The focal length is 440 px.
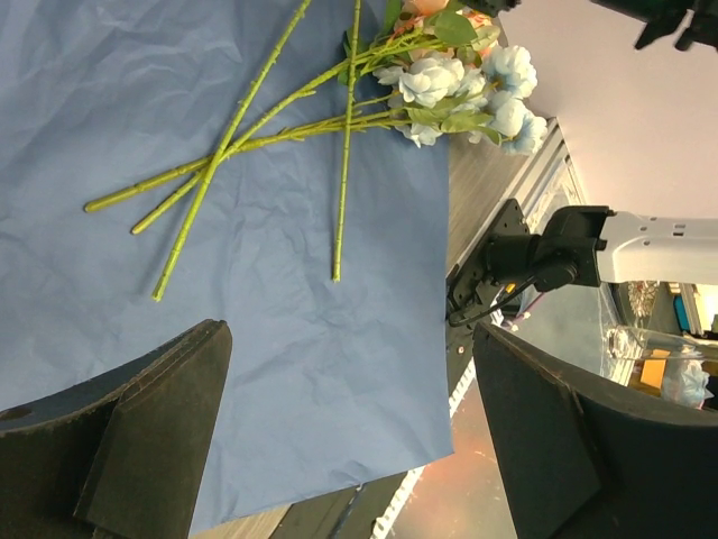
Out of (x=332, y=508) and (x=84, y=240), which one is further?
(x=332, y=508)

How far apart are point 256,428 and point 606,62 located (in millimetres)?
667

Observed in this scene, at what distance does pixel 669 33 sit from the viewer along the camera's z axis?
27.8 cm

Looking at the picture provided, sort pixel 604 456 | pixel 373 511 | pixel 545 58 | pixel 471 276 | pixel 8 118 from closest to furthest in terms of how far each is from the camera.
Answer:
pixel 604 456 < pixel 8 118 < pixel 373 511 < pixel 471 276 < pixel 545 58

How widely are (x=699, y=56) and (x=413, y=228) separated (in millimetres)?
450

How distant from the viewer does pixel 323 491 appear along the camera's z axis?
379 millimetres

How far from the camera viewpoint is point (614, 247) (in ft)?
1.427

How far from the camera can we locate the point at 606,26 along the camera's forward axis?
0.589m

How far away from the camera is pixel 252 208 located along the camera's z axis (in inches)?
14.01

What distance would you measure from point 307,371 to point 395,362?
107 mm

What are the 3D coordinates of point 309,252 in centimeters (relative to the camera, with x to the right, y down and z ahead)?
(-4.5, -1.7, 39.1)

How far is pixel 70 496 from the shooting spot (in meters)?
0.066

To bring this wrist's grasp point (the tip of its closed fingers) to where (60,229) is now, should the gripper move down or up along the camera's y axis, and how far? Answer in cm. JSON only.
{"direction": "up", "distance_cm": 4.4}

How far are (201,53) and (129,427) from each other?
322mm

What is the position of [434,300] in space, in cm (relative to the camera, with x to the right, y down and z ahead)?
(8.5, 3.2, 50.2)

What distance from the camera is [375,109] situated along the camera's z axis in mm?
440

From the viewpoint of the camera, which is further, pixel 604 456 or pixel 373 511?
pixel 373 511

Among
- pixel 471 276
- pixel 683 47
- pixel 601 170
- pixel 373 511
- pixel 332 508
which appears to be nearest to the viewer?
pixel 683 47

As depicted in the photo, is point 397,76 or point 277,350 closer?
point 277,350

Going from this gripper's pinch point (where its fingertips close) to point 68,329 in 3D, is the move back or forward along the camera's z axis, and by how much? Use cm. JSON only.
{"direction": "forward", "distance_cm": 11.9}

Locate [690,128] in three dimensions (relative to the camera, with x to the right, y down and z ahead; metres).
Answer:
(0.475, -0.206, 0.626)

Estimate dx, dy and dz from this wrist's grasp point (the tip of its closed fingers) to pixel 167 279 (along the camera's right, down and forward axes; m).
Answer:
(-0.129, -0.013, 0.154)

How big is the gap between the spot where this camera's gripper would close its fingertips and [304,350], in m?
0.243

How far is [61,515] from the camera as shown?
6.6 centimetres

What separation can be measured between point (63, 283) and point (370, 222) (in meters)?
0.266

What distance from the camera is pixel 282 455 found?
1.180 feet

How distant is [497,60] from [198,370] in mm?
473
